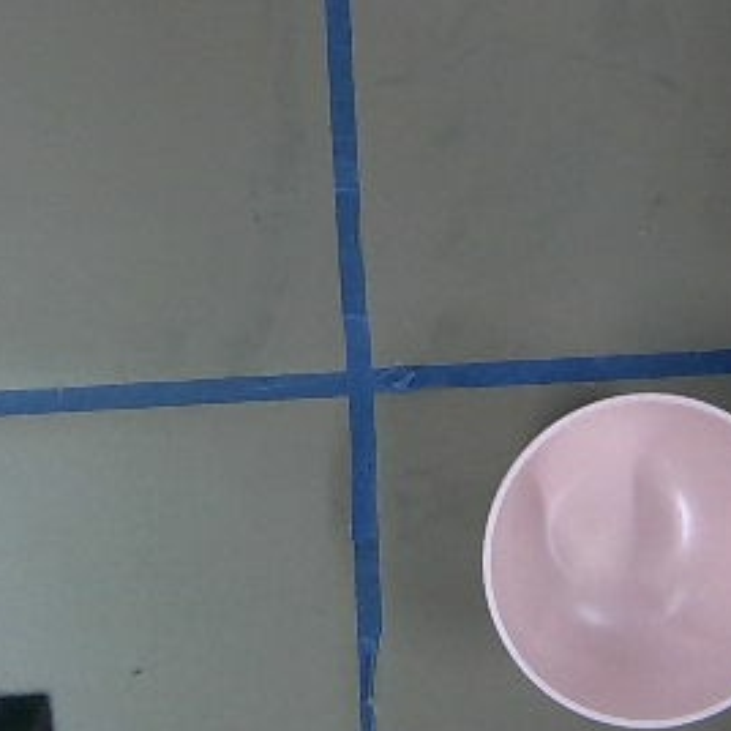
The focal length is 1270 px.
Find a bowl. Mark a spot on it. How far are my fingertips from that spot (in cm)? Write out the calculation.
Where the fingertips would meet: pixel (432, 716), depth ≈ 16.0 cm
Bowl: pixel (650, 555), depth ≈ 50.8 cm
Ahead = object depth - fingertip depth = 50.8 - 16.0 = 34.8 cm
Right of the fingertips ≈ 11.4 cm
Down from the fingertips ≈ 6.0 cm
Straight-line distance = √(ahead² + right² + down²) = √(34.8² + 11.4² + 6.0²) = 37.1 cm
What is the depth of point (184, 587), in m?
0.503
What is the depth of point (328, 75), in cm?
50.4
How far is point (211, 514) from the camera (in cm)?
50.3
